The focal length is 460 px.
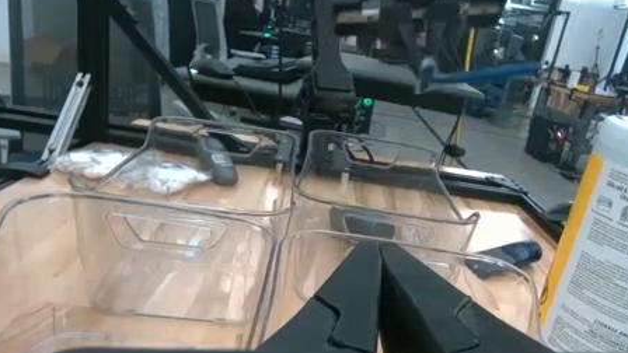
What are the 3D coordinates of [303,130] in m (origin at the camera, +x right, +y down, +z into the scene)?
(-0.016, -0.075, 0.756)

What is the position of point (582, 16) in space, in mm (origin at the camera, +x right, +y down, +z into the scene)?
(3028, -1810, 4916)

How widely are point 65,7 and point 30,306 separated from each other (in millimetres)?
1484

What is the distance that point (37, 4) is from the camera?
1.500m

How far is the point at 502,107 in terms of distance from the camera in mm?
5328

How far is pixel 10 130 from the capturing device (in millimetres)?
795

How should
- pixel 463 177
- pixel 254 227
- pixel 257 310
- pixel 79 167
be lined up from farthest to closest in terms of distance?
pixel 463 177 > pixel 79 167 > pixel 257 310 > pixel 254 227

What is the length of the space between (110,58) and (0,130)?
276 mm

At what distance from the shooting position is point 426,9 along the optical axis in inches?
17.91

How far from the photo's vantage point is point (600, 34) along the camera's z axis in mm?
4892

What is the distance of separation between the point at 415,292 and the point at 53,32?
1.781 m

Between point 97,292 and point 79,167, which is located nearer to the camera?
point 97,292

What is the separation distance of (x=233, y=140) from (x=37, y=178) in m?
0.281

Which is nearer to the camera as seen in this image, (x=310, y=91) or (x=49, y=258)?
(x=49, y=258)

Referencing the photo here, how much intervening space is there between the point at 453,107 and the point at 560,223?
503 millimetres

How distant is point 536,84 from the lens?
5.151m

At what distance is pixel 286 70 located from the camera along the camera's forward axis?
122.0 centimetres

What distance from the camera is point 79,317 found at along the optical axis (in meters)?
0.358

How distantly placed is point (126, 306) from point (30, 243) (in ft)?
0.500

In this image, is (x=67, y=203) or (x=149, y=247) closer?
(x=149, y=247)

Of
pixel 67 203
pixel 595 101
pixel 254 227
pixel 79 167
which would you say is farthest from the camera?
pixel 595 101

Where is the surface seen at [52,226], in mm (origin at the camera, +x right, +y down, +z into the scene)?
(-268, 51, 483)

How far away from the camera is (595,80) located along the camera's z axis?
462.7 centimetres
